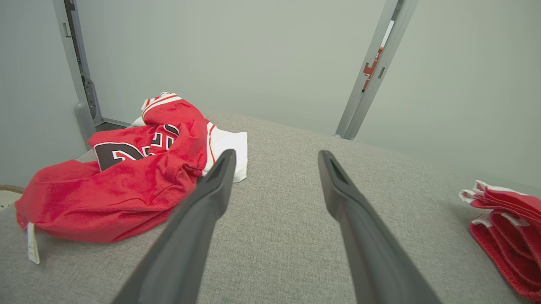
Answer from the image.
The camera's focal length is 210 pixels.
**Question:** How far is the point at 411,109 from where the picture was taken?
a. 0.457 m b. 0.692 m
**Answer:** b

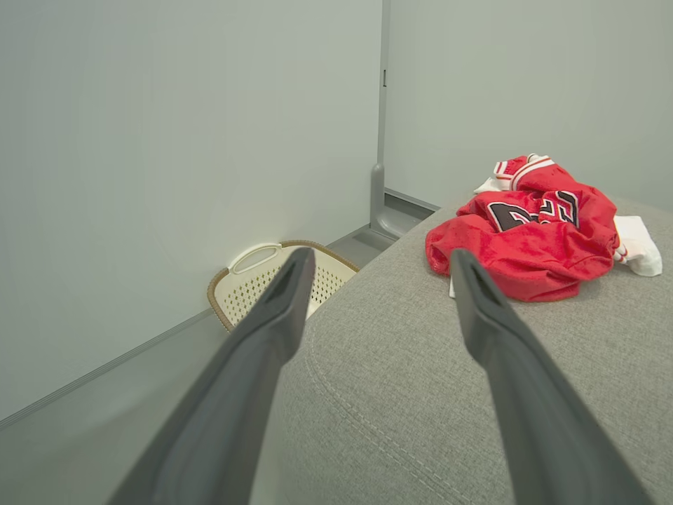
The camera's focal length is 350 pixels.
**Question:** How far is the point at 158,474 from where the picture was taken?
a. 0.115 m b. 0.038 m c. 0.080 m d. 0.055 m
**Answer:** d

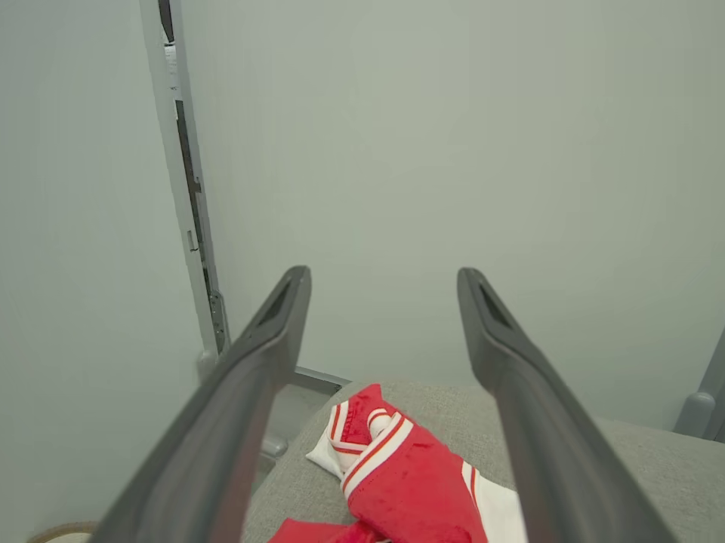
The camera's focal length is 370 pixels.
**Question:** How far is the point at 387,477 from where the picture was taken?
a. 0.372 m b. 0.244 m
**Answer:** b

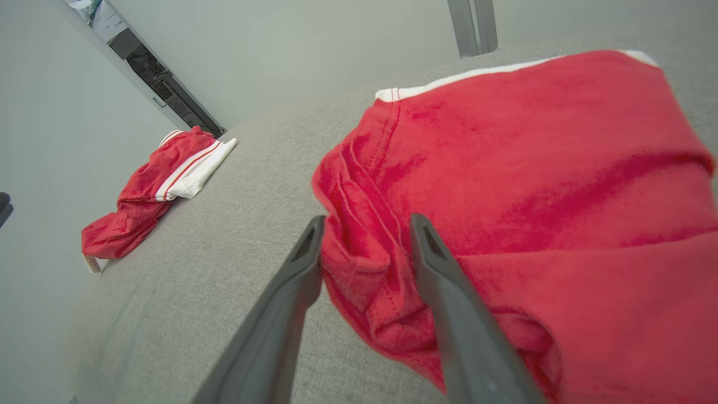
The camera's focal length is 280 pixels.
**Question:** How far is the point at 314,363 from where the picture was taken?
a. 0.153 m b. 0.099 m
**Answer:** a

